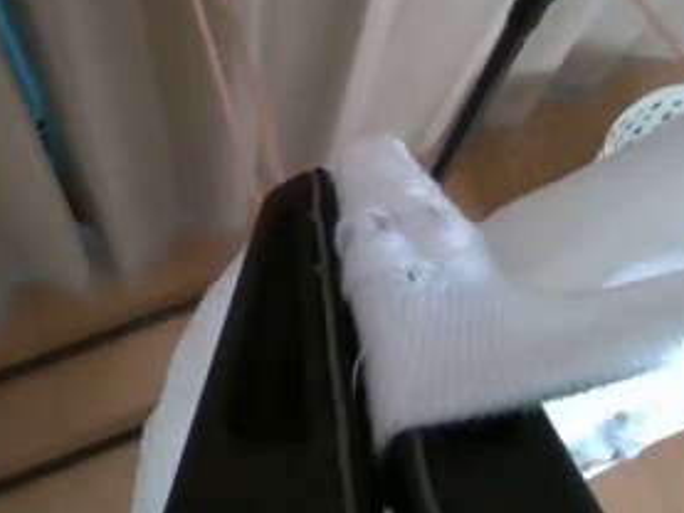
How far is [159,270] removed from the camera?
1.331 m

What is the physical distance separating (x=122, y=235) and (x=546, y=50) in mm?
719

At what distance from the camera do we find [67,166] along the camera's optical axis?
0.973 metres

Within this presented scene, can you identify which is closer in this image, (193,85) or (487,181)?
(193,85)

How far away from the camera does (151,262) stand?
133.0 cm

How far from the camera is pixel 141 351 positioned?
1.276 metres

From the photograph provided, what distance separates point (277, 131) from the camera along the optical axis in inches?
48.71

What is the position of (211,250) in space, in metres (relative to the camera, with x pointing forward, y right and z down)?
(1.359, -0.224, -0.013)

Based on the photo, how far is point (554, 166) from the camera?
5.004 feet

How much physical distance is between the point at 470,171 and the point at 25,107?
876 mm

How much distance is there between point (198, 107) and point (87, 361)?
492 mm

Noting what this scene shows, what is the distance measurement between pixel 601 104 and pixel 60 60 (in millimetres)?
1138

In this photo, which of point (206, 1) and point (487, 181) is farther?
point (487, 181)

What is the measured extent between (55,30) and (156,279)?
66.3 centimetres

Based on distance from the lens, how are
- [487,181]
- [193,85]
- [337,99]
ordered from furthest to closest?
[487,181] > [337,99] > [193,85]

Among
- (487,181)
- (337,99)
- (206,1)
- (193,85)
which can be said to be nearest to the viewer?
(206,1)

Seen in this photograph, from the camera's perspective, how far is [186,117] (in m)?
1.026

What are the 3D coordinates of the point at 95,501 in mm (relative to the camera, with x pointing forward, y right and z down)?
(1187, -369, 364)

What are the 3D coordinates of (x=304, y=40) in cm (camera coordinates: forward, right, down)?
(101.7, -4.9, -27.5)

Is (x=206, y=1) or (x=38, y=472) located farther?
(x=38, y=472)

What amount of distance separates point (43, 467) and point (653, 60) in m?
1.334

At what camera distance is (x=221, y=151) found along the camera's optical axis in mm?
1093

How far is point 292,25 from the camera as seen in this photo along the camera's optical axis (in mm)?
996
